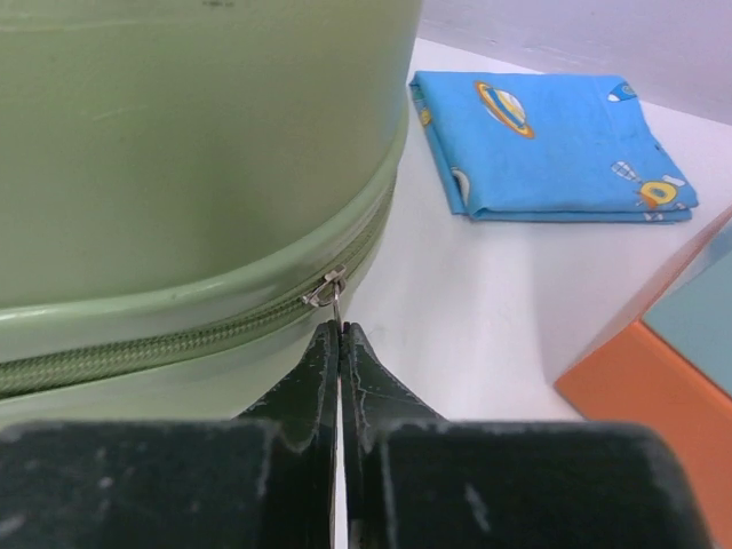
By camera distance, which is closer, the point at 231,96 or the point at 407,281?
the point at 231,96

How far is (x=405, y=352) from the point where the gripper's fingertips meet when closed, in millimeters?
123

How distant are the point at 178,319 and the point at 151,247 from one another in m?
0.026

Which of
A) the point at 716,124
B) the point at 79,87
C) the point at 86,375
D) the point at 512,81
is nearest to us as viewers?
the point at 79,87

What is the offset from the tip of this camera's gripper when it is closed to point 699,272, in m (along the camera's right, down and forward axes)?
(0.127, -0.018, 0.031)

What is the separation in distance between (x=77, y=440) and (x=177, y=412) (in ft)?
0.702

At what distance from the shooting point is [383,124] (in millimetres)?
136

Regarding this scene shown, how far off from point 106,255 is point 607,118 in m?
0.388

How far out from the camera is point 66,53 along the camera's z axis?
0.091m

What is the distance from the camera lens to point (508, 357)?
276mm

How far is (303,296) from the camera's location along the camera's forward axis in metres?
0.158

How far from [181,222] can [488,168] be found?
0.252 m

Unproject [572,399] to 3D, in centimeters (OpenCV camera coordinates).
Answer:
(10.7, 6.5, 26.0)

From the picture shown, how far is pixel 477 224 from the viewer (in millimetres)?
328

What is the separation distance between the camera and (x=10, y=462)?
0.102ft

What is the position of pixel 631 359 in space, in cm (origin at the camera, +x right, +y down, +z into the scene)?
(11.6, 3.7, 21.8)

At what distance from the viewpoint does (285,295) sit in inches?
6.09

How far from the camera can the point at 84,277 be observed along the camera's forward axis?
12.0 cm

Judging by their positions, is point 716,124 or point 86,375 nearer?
point 86,375

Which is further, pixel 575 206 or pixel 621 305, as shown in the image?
pixel 575 206

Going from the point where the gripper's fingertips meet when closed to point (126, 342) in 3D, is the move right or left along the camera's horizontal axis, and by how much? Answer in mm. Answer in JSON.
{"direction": "left", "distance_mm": 62}

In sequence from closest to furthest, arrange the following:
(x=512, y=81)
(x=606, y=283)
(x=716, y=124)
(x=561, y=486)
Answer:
(x=561, y=486) → (x=606, y=283) → (x=512, y=81) → (x=716, y=124)

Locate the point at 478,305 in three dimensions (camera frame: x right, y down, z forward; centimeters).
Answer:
(6.6, 1.8, 29.2)

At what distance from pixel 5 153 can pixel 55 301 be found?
0.041 m

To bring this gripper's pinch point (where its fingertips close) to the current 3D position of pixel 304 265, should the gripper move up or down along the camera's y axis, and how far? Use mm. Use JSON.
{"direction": "up", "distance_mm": 20}

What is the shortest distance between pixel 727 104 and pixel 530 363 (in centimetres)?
36.7

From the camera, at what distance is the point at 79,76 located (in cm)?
9.4
